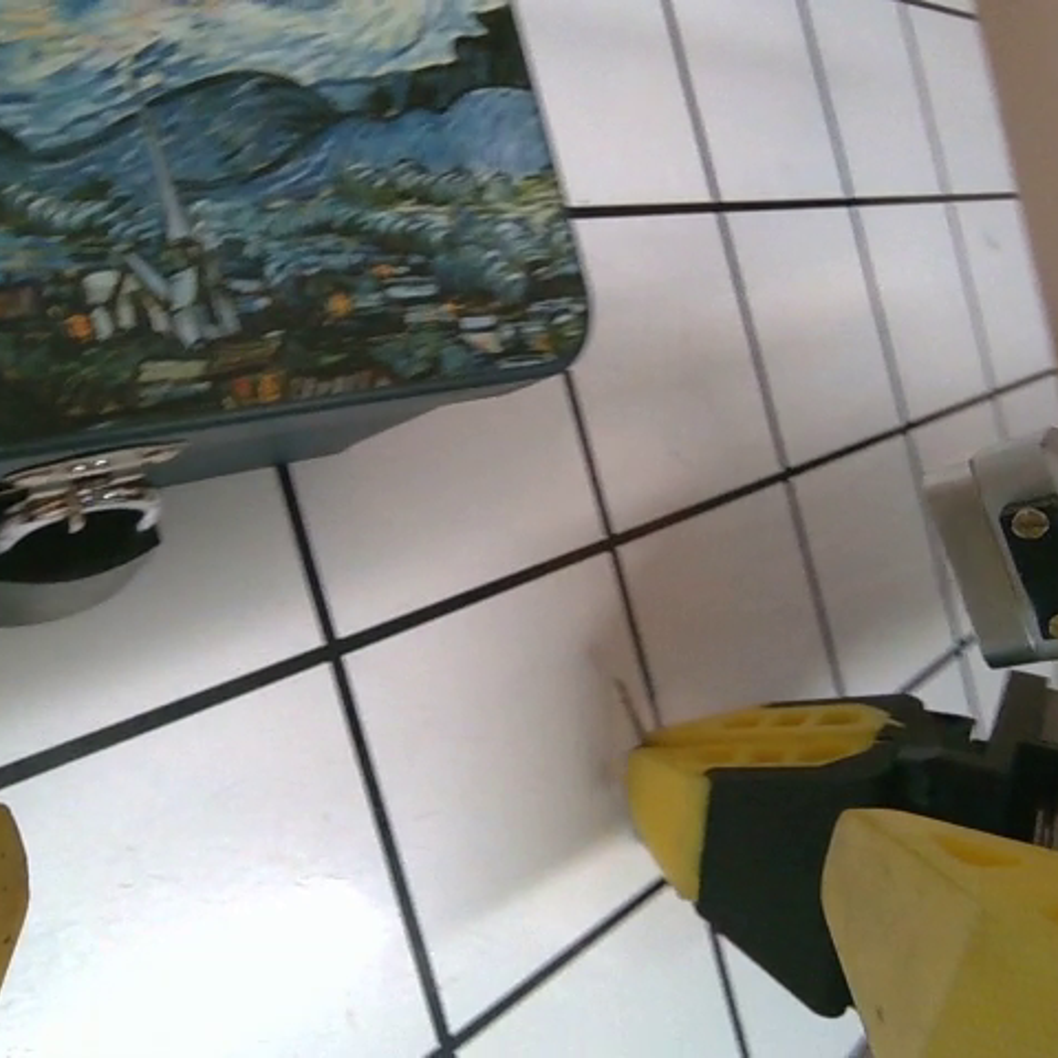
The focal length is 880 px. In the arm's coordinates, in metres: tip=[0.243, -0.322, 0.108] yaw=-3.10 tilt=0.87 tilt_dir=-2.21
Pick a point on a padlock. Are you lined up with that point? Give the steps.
Padlock: pixel (56, 547)
Going straight down, the gripper lands at: (124, 776)
Offset right in the image: about -0.024 m
Offset up in the image: about 0.039 m
Image right, in the arm's axes = (cos(yaw), sin(yaw)) = (cos(-3.10), sin(-3.10)) = (-0.999, -0.042)
Image up, in the arm's axes = (-sin(yaw), cos(yaw)) = (0.042, -0.999)
Move = offset right * image right + offset up * image up = -0.024 * (-0.999, -0.042) + 0.039 * (0.042, -0.999) = (0.026, -0.038) m
Target = tip + move = (0.243, -0.322) + (0.026, -0.038) = (0.269, -0.360) m
Length of the move = sqrt(0.026^2 + (-0.038)^2) = 0.046 m
Lined up (within 0.02 m)? 0.046 >= 0.02, so no
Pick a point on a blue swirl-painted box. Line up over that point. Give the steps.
Blue swirl-painted box: pixel (131, 199)
Going straight down, the gripper lands at: (124, 776)
Offset right in the image: about -0.029 m
Offset up in the image: about 0.075 m
Image right, in the arm's axes = (cos(yaw), sin(yaw)) = (cos(-3.10), sin(-3.10)) = (-0.999, -0.042)
Image up, in the arm's axes = (-sin(yaw), cos(yaw)) = (0.042, -0.999)
Move = offset right * image right + offset up * image up = -0.029 * (-0.999, -0.042) + 0.075 * (0.042, -0.999) = (0.032, -0.074) m
Target = tip + move = (0.243, -0.322) + (0.032, -0.074) = (0.275, -0.396) m
Length of the move = sqrt(0.032^2 + (-0.074)^2) = 0.081 m
Lined up before the move (within 0.02 m)? 0.081 >= 0.02, so no
